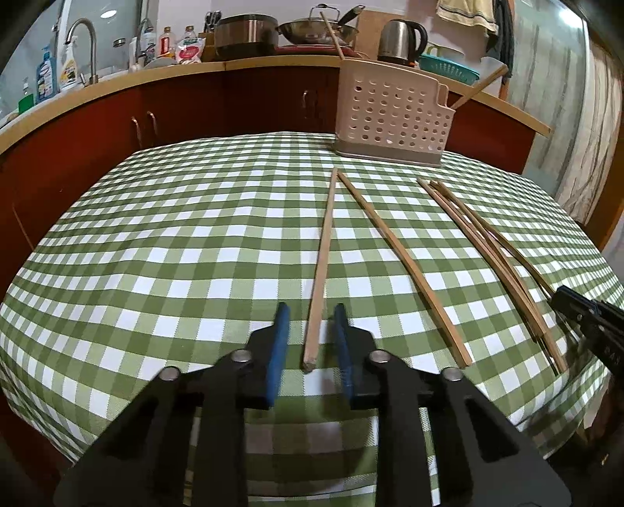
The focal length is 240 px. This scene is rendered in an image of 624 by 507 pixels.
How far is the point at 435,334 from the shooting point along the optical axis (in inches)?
4.91

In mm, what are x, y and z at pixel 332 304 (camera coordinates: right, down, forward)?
(12, 31, 138)

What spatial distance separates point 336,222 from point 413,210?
3.51 inches

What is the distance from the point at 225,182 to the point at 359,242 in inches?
6.54

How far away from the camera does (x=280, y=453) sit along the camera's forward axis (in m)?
0.07

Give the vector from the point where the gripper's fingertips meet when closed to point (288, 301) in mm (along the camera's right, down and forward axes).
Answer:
(-14, -6, 7)

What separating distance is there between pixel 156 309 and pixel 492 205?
39.7cm

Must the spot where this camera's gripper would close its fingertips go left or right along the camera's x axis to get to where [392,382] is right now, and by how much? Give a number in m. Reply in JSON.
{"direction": "right", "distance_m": 0.025}

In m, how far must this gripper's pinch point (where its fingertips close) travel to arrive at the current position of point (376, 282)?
0.05

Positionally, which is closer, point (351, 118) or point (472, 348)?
point (472, 348)

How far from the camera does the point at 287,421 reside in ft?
0.28

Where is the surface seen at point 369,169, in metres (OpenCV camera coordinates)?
(0.076, -0.111, 0.303)

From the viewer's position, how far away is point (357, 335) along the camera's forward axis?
95 millimetres

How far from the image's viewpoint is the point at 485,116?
49.6 cm

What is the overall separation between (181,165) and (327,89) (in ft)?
1.80

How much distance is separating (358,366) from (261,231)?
0.443 feet

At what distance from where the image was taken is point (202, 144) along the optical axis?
364 mm

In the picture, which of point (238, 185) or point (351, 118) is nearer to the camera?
point (238, 185)

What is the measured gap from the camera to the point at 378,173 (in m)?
0.29

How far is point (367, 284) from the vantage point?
151mm

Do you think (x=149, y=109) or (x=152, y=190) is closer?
(x=152, y=190)

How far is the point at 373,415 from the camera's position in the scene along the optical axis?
89mm

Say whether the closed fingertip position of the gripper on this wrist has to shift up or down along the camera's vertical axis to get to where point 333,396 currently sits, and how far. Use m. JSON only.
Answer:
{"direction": "down", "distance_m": 0.032}

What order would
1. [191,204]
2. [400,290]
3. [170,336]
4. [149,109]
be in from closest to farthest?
[170,336]
[400,290]
[191,204]
[149,109]

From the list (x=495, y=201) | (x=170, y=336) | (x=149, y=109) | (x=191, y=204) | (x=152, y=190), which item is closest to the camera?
(x=170, y=336)

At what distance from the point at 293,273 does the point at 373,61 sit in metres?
0.69

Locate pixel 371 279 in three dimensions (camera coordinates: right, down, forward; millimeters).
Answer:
(38, 18, 154)
